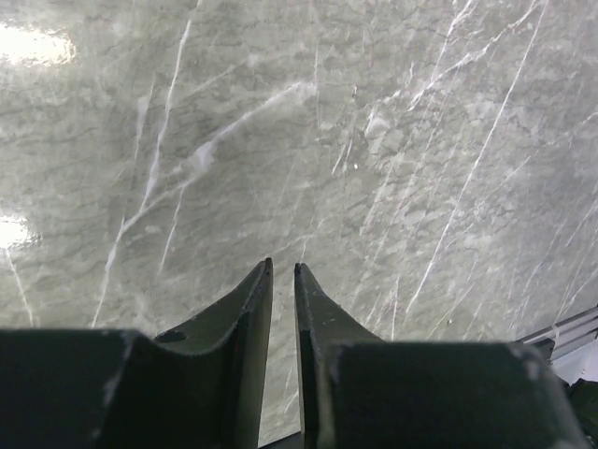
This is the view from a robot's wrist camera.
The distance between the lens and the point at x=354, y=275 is 13 inches.
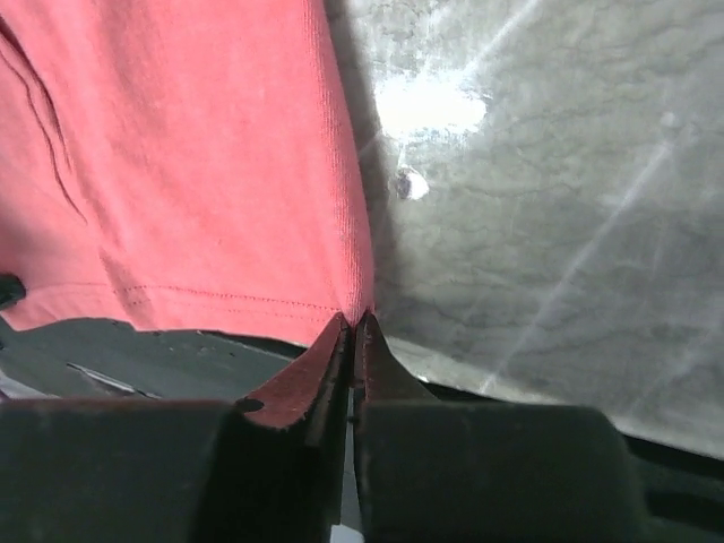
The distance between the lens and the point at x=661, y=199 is 4 inches.
